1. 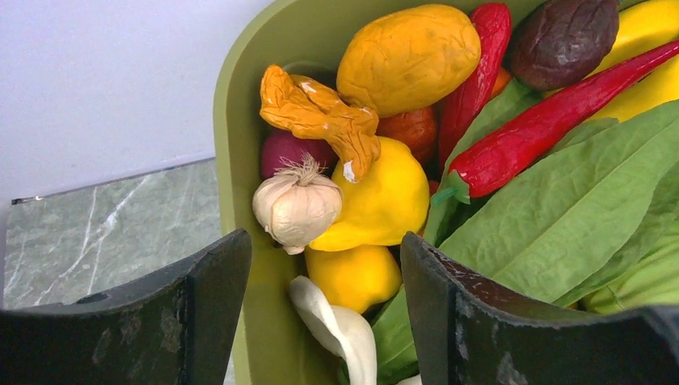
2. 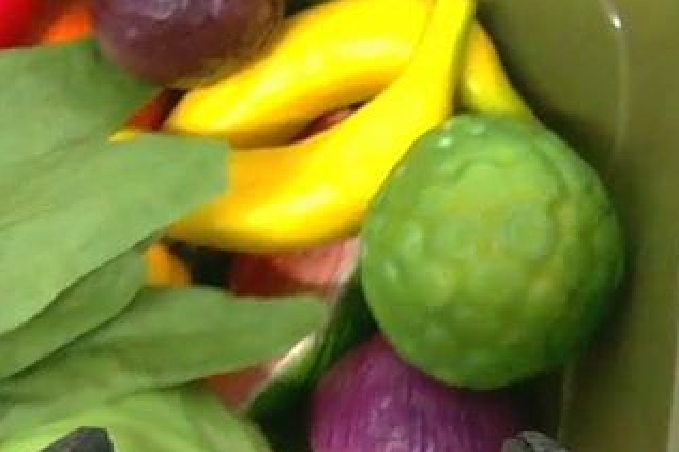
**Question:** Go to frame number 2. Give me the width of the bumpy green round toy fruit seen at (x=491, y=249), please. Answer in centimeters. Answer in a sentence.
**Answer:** The bumpy green round toy fruit seen at (x=491, y=249) is approximately 6.9 cm in width.

